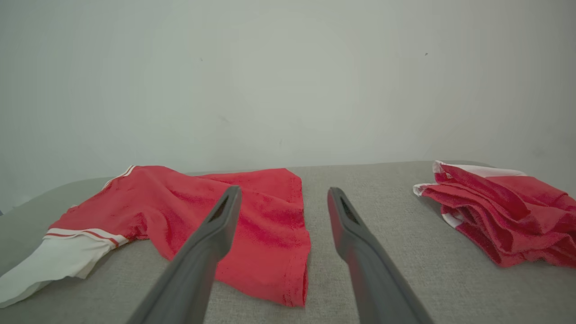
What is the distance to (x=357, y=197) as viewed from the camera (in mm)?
332

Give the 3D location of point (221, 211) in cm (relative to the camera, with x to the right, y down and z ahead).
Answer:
(-2.7, 2.0, 9.0)

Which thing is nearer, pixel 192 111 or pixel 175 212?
pixel 175 212

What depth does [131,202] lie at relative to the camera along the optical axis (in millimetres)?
347

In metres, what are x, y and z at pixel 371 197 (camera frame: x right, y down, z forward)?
(0.123, 0.054, 0.330)

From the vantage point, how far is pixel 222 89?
61.9 cm

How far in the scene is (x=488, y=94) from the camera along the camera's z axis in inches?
21.52

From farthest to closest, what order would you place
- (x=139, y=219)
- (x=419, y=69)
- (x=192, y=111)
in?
(x=192, y=111) → (x=419, y=69) → (x=139, y=219)

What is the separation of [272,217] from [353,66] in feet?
1.51

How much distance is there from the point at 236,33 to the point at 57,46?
1.828 feet

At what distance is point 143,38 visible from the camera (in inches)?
23.03

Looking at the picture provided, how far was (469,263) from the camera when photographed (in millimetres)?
217

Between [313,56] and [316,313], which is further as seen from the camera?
[313,56]

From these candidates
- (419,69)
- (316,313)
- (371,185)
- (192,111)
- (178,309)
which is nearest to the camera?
(178,309)

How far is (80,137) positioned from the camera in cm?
74.5

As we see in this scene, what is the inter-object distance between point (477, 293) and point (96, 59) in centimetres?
93.9

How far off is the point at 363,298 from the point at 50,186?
4.166ft

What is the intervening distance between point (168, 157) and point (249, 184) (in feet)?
1.67

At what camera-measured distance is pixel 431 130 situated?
0.60 m

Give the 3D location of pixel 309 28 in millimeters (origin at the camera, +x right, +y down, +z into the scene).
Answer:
(52, -322, 534)

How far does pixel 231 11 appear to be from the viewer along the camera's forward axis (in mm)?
537

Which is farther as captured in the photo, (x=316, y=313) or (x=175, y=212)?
(x=175, y=212)

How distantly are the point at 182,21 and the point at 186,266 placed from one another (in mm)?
672
